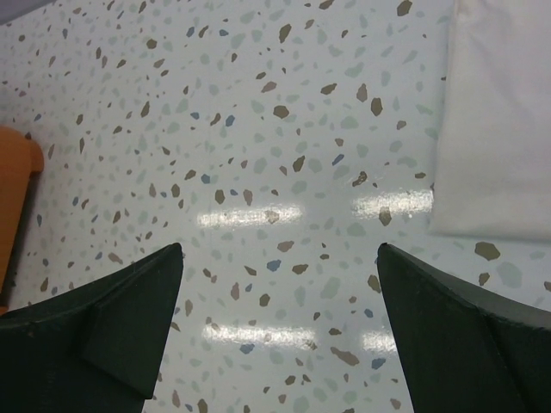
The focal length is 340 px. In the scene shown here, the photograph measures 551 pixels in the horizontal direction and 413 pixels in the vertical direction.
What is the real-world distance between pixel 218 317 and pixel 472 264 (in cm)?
28.6

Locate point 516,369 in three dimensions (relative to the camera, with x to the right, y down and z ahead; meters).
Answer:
(0.043, 0.029, 0.062)

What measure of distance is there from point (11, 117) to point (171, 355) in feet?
1.774

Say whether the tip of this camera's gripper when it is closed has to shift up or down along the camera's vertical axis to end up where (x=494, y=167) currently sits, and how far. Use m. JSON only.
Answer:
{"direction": "up", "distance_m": 0.055}

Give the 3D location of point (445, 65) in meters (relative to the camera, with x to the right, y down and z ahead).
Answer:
(0.167, -0.150, 0.344)

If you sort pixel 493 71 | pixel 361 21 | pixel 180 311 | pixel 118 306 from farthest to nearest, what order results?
pixel 180 311 > pixel 361 21 > pixel 493 71 > pixel 118 306

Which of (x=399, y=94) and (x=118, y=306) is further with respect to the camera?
(x=399, y=94)

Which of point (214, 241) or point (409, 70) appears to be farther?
point (214, 241)

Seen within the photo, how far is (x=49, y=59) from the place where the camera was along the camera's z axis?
59.4cm

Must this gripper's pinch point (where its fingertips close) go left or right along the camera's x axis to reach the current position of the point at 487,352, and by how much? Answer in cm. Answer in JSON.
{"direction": "right", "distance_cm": 4.4}

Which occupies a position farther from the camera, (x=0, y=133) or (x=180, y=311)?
(x=0, y=133)

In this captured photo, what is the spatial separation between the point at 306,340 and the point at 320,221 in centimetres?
13.1

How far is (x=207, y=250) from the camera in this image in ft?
1.404

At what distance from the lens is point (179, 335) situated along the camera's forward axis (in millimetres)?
431

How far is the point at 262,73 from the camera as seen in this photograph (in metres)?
0.425

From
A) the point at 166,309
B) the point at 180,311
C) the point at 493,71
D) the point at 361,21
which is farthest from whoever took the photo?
the point at 180,311

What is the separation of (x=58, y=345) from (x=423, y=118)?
360mm

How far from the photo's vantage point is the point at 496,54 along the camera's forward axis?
0.926ft

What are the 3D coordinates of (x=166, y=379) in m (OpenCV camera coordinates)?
(-0.149, 0.215, 0.431)

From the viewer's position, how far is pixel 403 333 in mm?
119

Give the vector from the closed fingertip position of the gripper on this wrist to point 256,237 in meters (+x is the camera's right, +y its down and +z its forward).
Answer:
(-0.030, 0.013, 0.255)

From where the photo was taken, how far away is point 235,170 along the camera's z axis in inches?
16.73

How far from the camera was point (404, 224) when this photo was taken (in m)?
0.343

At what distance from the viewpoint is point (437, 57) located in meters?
0.347

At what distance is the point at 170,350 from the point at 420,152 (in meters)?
0.383

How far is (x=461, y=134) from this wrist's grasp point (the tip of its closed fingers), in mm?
228
